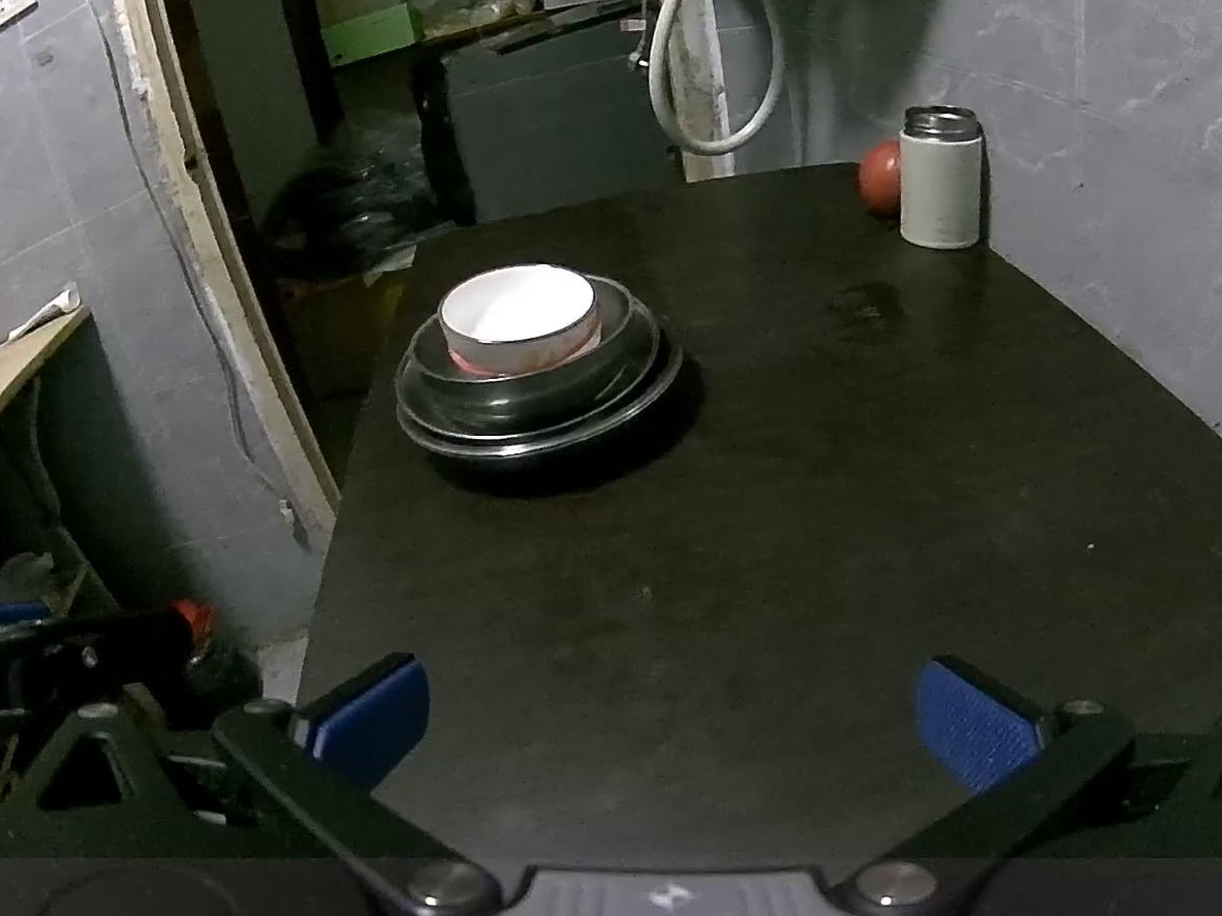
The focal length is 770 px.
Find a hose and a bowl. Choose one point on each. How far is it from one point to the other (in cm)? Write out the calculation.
Hose: pixel (677, 134), depth ≈ 83.9 cm
Bowl: pixel (510, 320), depth ≈ 38.8 cm
Difference in the image plane ≈ 33.4 cm
Depth difference = 83.9 − 38.8 = 45.1 cm
Distance = √(difference in the image plane² + depth difference²) = √(33.4² + 45.1²) = 56.1 cm
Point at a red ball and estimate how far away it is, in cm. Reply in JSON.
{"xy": [878, 171], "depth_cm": 59.8}
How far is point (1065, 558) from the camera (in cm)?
30.5
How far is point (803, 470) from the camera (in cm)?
37.5
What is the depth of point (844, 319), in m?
0.492
